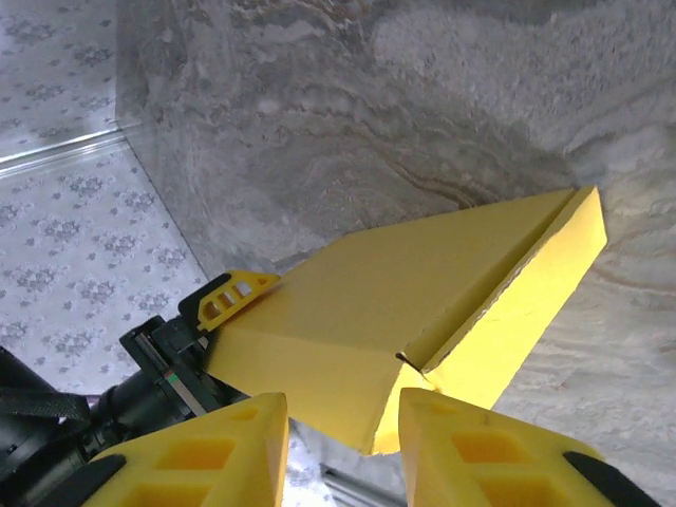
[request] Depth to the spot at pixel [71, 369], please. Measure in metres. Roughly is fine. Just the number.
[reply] 0.63
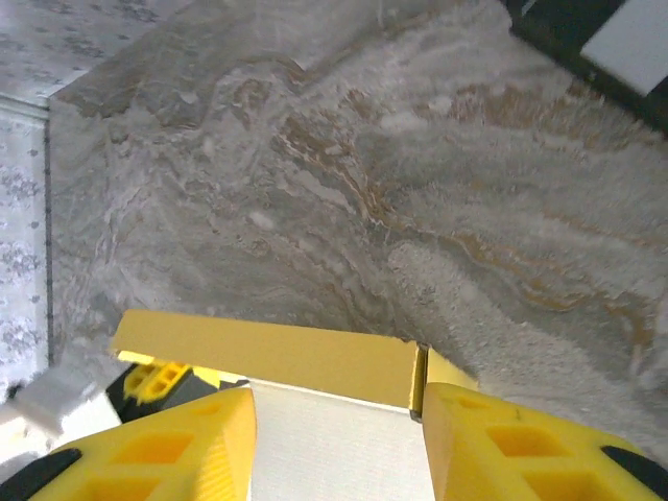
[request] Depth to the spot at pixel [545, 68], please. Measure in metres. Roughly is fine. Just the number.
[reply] 0.26
